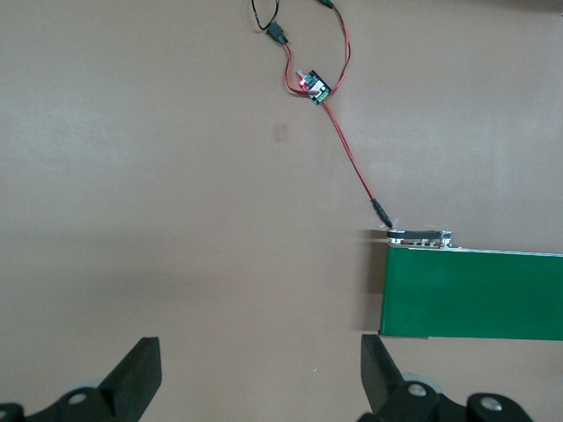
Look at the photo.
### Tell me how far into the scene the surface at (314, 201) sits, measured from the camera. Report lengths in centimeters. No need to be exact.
60

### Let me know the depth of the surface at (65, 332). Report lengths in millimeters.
598

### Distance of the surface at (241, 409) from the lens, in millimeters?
633

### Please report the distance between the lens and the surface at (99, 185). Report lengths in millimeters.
579

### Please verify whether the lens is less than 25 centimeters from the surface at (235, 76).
No.

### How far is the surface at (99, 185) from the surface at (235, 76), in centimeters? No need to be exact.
30

